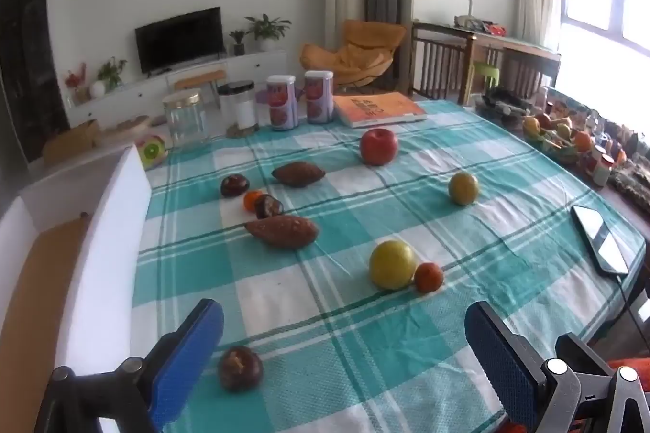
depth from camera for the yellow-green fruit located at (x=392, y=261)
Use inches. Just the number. 11.6
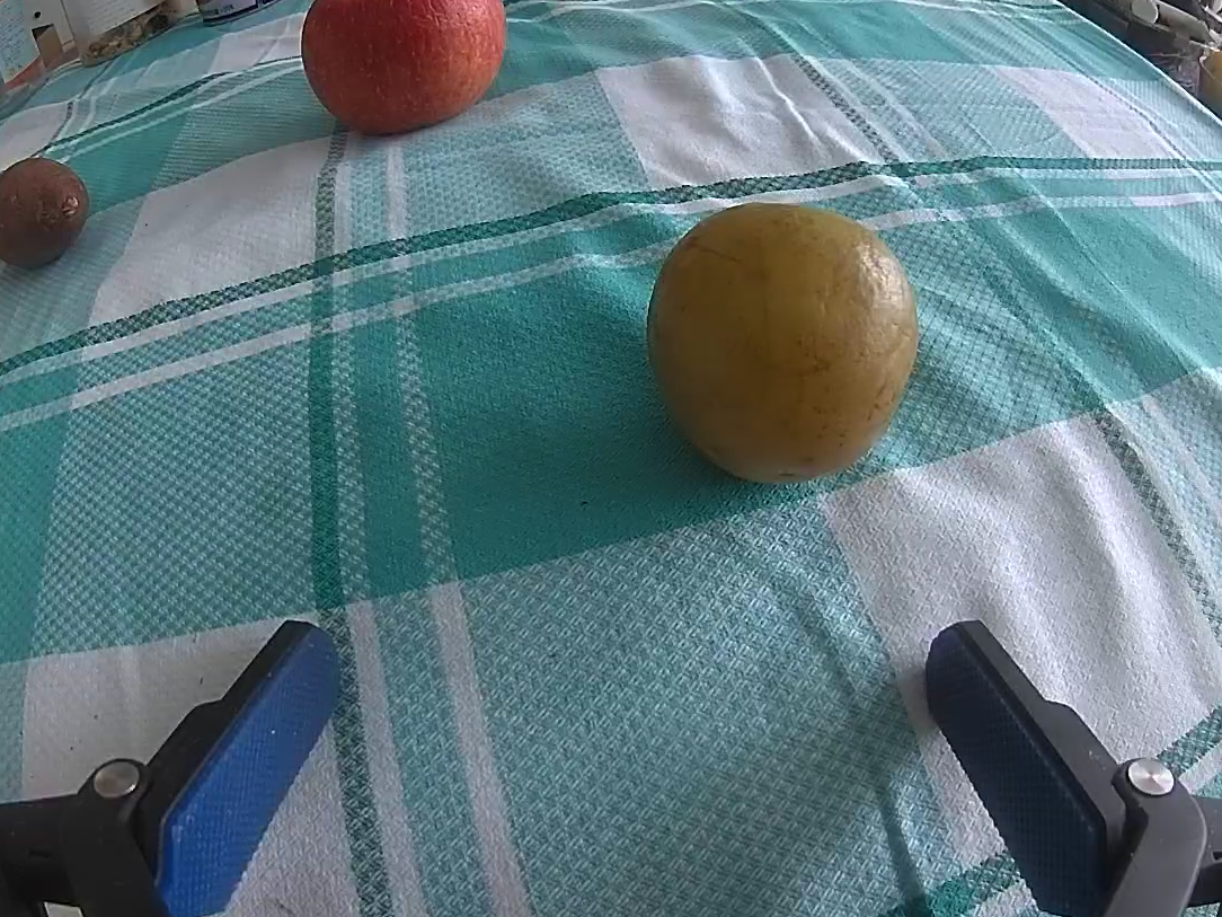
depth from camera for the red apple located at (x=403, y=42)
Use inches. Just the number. 6.8
